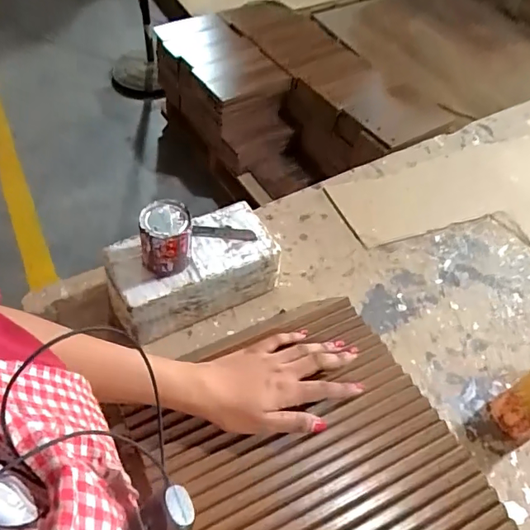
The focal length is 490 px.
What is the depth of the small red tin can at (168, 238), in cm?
61.1
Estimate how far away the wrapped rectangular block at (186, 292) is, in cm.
67.7
